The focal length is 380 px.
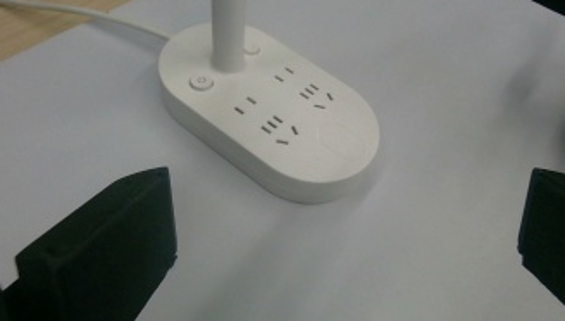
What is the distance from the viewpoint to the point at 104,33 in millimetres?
329

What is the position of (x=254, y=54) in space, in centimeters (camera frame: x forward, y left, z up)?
(29.4, 2.2, 8.3)

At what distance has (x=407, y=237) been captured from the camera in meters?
0.258

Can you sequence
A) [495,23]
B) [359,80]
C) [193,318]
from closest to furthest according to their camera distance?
[193,318], [359,80], [495,23]

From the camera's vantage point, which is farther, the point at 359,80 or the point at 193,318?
the point at 359,80

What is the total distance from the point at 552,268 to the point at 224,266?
18.7 cm

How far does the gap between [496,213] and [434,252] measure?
69 millimetres

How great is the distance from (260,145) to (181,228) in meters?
0.073

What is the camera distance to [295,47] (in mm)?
351

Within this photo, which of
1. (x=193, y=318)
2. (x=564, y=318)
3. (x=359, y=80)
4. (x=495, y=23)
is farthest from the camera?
(x=495, y=23)

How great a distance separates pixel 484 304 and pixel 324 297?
0.357 ft

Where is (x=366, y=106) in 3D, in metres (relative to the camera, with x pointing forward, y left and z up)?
(0.280, -0.064, 0.041)

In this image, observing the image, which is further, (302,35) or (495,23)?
(495,23)

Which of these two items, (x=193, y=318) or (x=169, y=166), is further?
(x=169, y=166)

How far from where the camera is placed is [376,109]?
32.1 centimetres

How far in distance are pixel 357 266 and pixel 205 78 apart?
167mm

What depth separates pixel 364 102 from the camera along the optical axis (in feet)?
0.924

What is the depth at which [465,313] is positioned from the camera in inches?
9.19

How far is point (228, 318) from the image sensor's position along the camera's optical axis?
0.218 meters

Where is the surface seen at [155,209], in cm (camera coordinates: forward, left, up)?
(8.3, 2.7, -1.1)

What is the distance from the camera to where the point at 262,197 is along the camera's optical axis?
26.2 centimetres

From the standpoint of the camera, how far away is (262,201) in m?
0.260

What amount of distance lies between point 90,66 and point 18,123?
0.222ft
